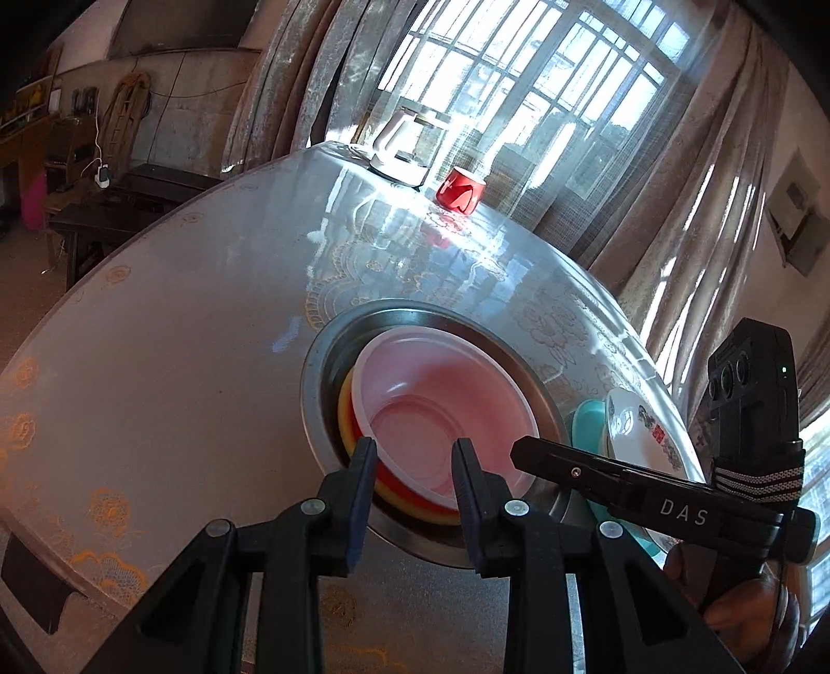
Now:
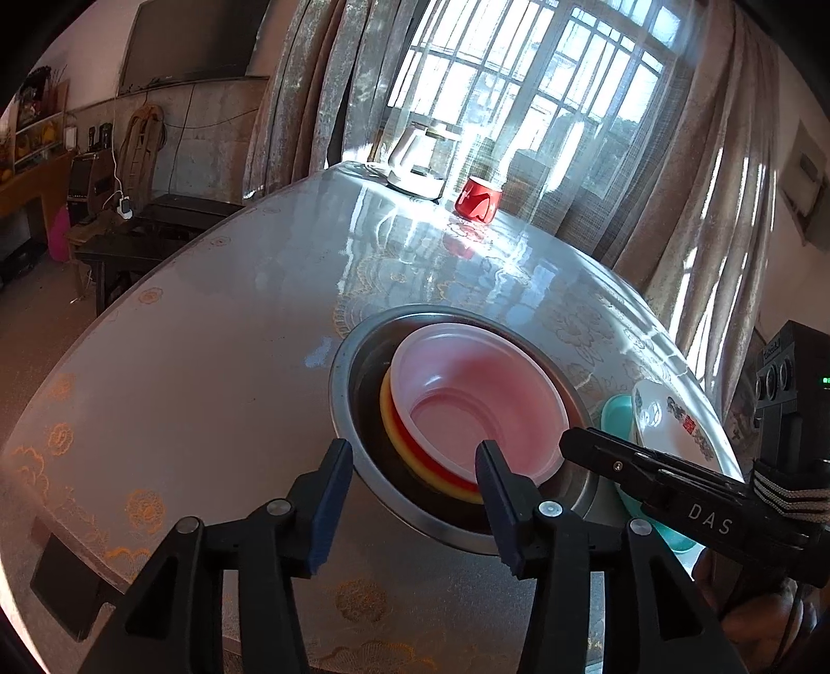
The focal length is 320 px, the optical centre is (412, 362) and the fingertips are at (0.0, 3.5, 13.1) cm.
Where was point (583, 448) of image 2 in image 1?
[536, 456]
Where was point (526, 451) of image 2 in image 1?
[491, 460]
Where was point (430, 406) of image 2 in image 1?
[392, 414]
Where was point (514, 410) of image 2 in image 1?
[480, 419]
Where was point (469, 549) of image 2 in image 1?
[431, 559]
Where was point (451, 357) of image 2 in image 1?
[417, 363]
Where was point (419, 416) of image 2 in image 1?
[380, 424]
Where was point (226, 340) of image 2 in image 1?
[193, 323]
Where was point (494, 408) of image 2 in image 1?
[459, 416]
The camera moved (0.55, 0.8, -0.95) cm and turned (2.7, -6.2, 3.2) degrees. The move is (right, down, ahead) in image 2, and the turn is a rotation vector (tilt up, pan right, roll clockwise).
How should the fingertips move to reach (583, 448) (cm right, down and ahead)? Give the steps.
In image 1: (536, 456)
Lens distortion: too large to triangulate
Estimated depth ≈ 14.7 cm
Right of the camera ≈ 9.0 cm
Down from the camera ≈ 4.5 cm
Offset = (right, down, depth) − fingertips = (9.0, 4.5, 14.7) − (0.0, 3.5, 13.1) = (9.0, 1.0, 1.6) cm
Between the fingers? no
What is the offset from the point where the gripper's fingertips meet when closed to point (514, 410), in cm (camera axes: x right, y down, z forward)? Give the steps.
In image 1: (480, 419)
Lens distortion: too large to triangulate
Estimated depth ≈ 21.1 cm
Right of the camera ≈ 7.0 cm
Down from the camera ≈ 3.3 cm
Offset = (right, down, depth) − fingertips = (7.0, 3.3, 21.1) − (0.0, 3.5, 13.1) = (7.0, -0.2, 8.0) cm
Between the fingers? no
